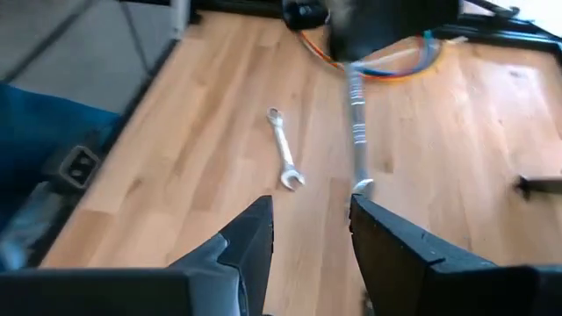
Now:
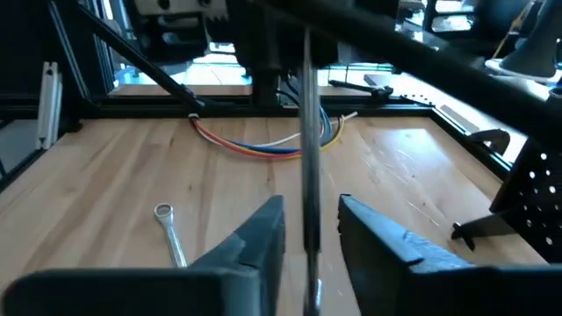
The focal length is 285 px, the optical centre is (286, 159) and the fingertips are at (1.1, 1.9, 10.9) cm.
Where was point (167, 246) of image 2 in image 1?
[275, 143]
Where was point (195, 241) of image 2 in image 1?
[297, 144]
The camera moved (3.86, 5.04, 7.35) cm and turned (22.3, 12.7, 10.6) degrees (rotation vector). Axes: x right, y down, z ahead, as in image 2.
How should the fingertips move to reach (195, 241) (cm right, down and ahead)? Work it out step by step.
Match in image 1: (297, 144)
Lens distortion: small
Corrected for the turn = (297, 144) rotated by (-22.3, -12.7, -10.6) degrees = (239, 264)
Shift in x = 239 - 195 = 44 px
Pixels from centre = 239 - 286 = -47 px
Depth = (focal length × move right - pixels from centre × move ahead) / shift = (285 × 3.86 - (-47) × 7.35) / 44 = (1100.1 - (-345.45)) / 44 = 1445.55 / 44 = 32.9 cm
Right of the camera = (x - centre x) × depth / focal length = (195 - 286) × 32.9 / 285 = -10.5 cm
Down from the camera = (y - centre y) × depth / focal length = (241 - 159) × 32.9 / 285 = 9.5 cm
From the fingertips = (right, down, depth) - fingertips = (-10.5, 9.5, 32.9) - (1.1, 1.9, 10.9) = (-11.6, 7.6, 22.0) cm
Is that point where the fingertips would close? no
